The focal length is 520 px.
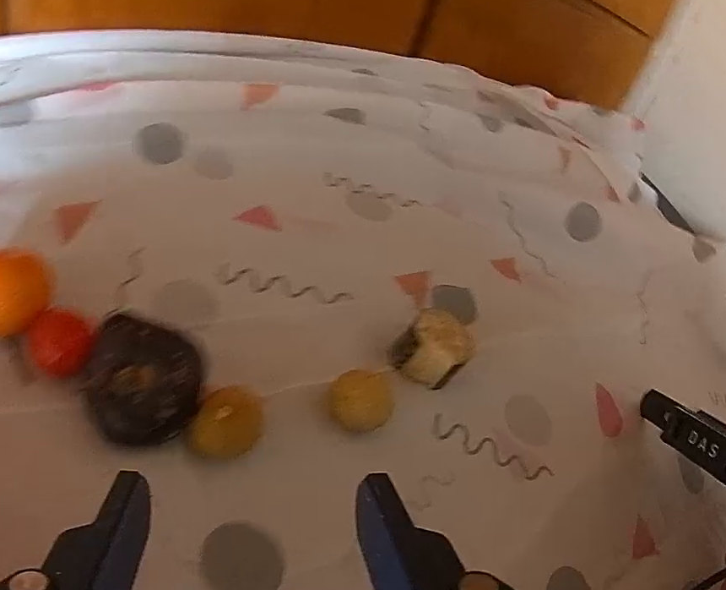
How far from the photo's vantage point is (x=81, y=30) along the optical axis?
343mm

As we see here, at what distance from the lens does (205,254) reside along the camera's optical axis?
10.12 inches

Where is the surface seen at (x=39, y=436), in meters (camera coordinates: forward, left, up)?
(0.161, 0.119, -0.052)

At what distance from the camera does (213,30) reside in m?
0.400

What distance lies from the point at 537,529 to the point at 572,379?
107 millimetres

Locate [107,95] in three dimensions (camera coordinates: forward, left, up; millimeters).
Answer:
(278, 151, 129)

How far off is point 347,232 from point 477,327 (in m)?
0.094

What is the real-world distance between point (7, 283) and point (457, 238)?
27.1 cm

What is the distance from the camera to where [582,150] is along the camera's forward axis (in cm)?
49.5

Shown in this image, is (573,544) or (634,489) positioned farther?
(634,489)

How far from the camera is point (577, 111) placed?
52.2cm

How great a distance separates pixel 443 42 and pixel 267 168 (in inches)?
11.83

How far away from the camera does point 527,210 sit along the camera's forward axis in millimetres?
372

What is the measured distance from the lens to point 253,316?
0.241m

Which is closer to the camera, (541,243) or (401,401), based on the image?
(401,401)

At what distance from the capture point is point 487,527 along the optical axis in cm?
20.6

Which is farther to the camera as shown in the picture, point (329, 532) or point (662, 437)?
point (662, 437)

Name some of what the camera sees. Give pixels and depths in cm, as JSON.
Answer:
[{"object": "red fruit", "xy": [59, 340], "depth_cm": 17.2}, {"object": "counter", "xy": [298, 232], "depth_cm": 29.2}, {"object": "dark round fruit", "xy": [142, 380], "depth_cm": 17.0}]
